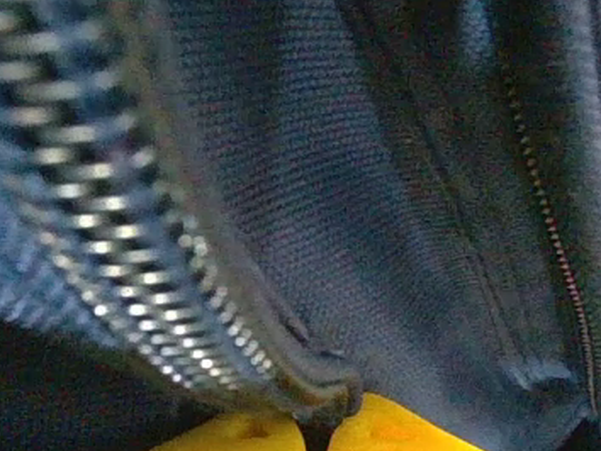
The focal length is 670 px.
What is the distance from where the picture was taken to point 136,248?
54 millimetres

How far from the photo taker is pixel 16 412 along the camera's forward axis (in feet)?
0.218

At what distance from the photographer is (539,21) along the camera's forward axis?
65 millimetres

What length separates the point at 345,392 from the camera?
0.085 metres

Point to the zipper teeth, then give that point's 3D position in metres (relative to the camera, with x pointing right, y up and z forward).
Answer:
[109,221], at (-0.015, 0.000, 0.052)

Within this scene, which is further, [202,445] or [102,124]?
[202,445]

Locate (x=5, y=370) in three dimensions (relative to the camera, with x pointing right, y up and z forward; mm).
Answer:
(-28, -14, 64)

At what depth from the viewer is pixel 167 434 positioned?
79 mm

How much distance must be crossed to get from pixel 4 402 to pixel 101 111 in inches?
1.37

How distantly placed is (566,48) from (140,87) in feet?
0.141

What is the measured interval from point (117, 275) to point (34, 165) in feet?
0.039

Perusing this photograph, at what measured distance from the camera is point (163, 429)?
0.257 feet

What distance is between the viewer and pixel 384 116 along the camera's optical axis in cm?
8.2

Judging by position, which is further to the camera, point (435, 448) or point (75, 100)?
point (435, 448)

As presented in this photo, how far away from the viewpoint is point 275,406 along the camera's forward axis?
0.076 meters

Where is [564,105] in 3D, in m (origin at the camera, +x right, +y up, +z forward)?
(0.028, 0.013, 0.071)
